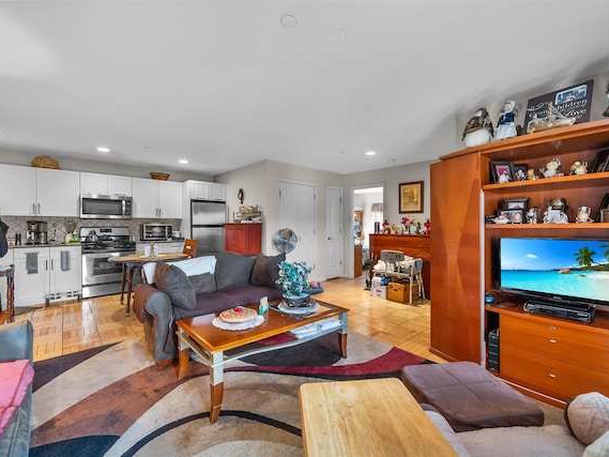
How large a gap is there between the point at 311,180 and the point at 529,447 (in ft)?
16.4

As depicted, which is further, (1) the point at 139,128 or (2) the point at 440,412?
(1) the point at 139,128

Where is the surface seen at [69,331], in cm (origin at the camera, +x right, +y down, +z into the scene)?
(-264, 115, 314)

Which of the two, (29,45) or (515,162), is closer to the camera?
(29,45)

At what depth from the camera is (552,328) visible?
181cm

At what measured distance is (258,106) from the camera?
273 cm

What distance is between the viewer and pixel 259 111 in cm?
285

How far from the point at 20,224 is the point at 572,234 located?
7.07 m

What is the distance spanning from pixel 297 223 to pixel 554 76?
161 inches

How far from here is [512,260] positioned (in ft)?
7.00

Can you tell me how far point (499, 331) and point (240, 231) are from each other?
13.2 feet

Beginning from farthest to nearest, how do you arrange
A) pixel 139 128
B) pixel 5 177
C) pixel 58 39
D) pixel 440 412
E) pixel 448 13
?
1. pixel 5 177
2. pixel 139 128
3. pixel 58 39
4. pixel 448 13
5. pixel 440 412

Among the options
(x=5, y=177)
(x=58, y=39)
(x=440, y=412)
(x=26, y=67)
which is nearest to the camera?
(x=440, y=412)

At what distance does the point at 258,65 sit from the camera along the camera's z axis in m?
2.03

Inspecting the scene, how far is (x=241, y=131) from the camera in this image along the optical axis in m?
3.44

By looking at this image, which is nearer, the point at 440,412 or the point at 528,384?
the point at 440,412

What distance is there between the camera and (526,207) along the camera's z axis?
84.9 inches

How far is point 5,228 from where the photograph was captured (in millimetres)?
3121

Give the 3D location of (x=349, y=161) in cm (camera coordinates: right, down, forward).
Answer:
(84, -125, 501)

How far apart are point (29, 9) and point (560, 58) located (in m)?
3.31

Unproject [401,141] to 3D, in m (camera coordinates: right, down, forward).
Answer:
(1.39, -1.23, 3.81)

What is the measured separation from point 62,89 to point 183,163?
2.84 meters

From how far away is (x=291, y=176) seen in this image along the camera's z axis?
17.2 feet
